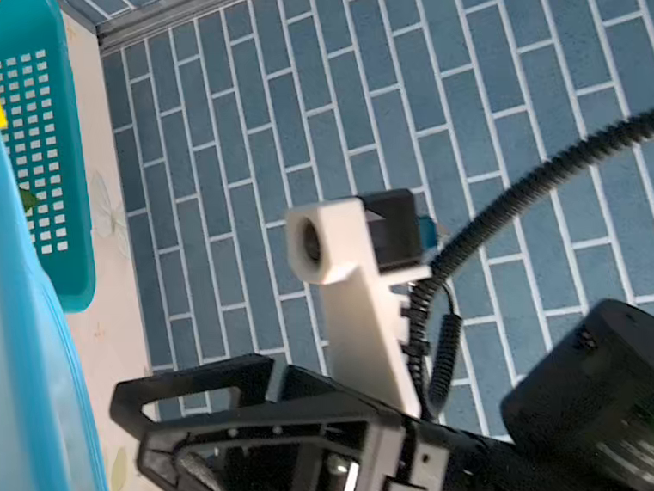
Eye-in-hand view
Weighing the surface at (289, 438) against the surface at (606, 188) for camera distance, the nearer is the surface at (289, 438).
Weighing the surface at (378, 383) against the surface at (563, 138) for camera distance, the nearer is the surface at (378, 383).
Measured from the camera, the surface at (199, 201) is 32.1 in away.
